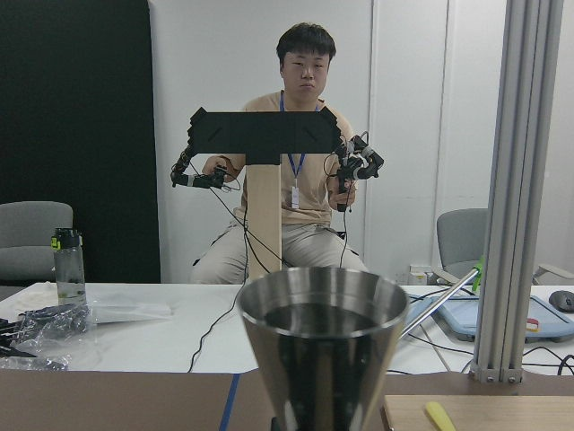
Where along the depth axis is pixel 550,309, counting from the camera? I need it in m.
It's roughly 1.07 metres from the lens.
the depth at pixel 369,68? I need it in m.
2.40 metres or so.
I want to know how far pixel 72,74 is from the camera. I need it in m.
That's 2.29 metres.
Does pixel 410,88 fall at a range of less than 5.5 metres from the camera?
Yes.
Depth of pixel 83,217 from the viewer? I need it in m.
2.42 metres.
Estimate the true distance between pixel 72,74 and pixel 218,32. I need it in m.
It comes to 0.84 metres.
